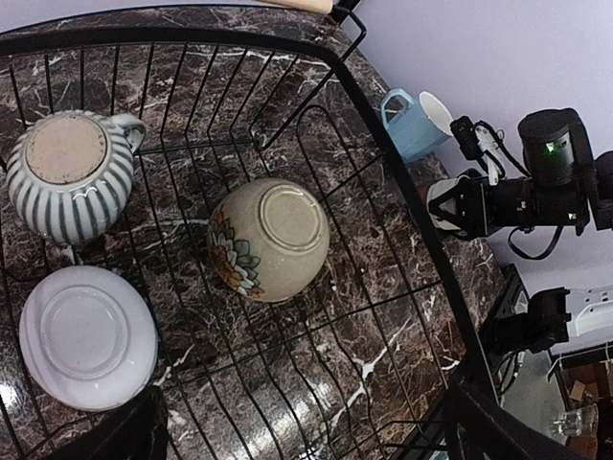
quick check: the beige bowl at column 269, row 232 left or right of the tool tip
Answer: left
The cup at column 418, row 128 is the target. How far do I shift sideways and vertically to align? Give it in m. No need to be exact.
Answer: right: 0.17 and up: 0.04
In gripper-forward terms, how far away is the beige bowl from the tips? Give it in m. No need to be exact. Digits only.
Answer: 0.17
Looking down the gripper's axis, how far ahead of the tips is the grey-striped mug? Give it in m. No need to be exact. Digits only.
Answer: 0.11
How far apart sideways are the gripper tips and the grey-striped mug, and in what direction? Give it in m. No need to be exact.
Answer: left: 0.15
